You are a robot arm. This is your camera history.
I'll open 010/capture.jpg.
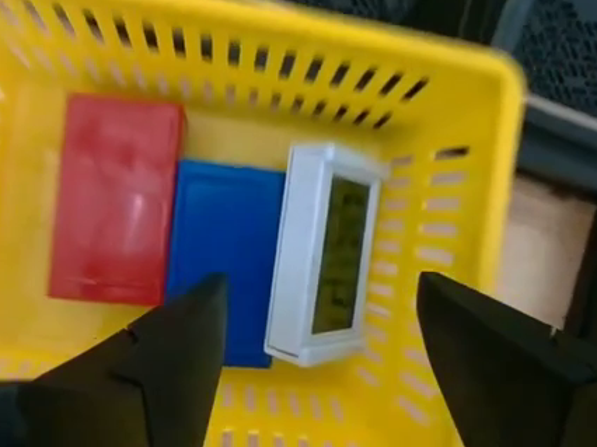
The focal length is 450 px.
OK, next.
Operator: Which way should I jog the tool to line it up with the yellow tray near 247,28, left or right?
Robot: Left.
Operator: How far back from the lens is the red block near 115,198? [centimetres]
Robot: 13.5 cm.
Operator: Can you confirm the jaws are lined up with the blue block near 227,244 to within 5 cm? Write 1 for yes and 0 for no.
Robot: 1
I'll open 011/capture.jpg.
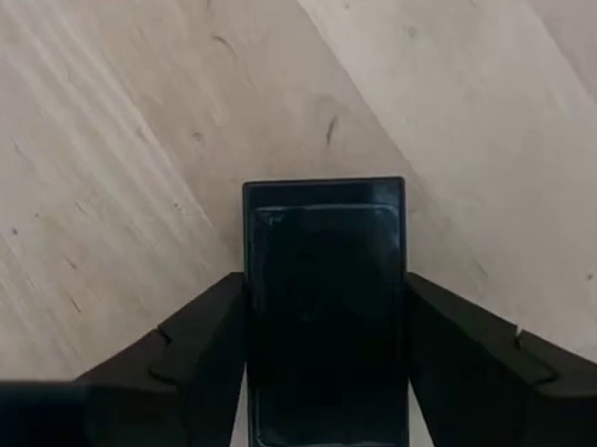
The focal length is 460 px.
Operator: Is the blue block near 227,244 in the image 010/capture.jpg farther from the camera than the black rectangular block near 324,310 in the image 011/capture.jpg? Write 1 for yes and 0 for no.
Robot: 1
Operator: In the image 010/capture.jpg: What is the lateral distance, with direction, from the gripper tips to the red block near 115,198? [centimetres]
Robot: Left 5.9 cm.
